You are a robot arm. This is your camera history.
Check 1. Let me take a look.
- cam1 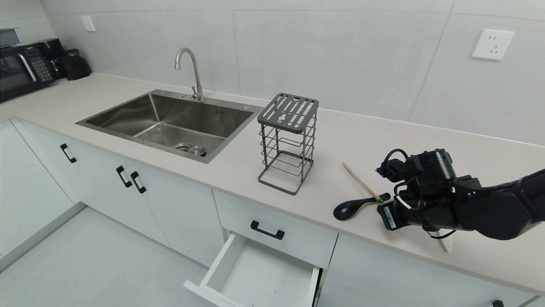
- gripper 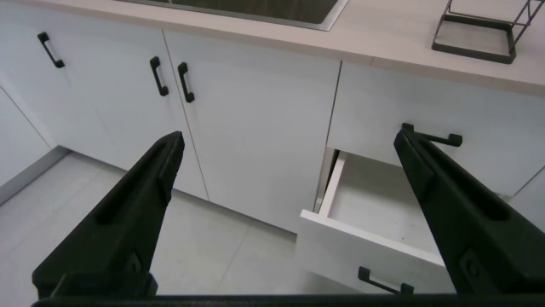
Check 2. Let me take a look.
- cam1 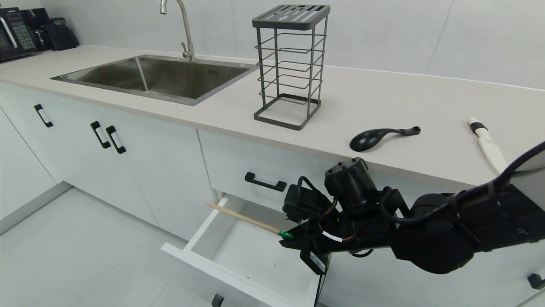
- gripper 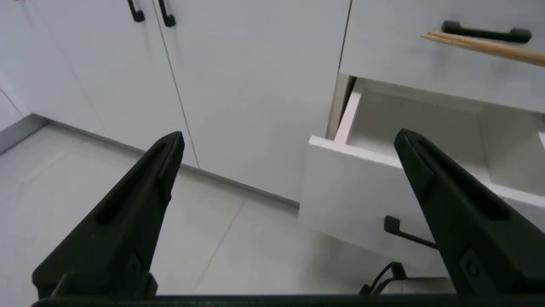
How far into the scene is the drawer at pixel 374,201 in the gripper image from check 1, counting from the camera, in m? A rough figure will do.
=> 0.73 metres
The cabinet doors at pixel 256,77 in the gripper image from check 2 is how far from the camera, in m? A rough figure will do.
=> 0.57 metres
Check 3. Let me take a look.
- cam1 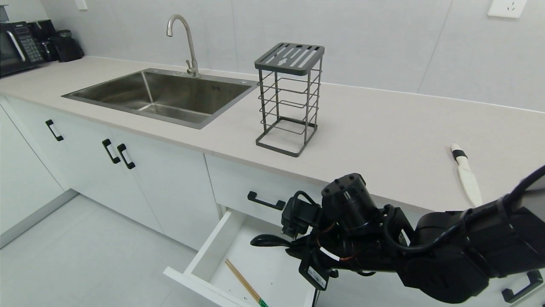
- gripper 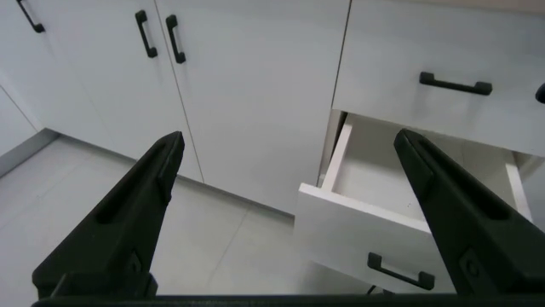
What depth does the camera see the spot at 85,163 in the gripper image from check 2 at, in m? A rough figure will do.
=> 0.99 metres
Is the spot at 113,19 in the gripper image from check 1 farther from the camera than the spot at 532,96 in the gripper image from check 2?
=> Yes
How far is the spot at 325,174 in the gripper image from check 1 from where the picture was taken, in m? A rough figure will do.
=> 0.69 metres
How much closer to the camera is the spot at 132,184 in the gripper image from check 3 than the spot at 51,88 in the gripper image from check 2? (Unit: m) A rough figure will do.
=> 0.79 metres
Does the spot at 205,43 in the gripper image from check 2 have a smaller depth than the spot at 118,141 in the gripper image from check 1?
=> Yes
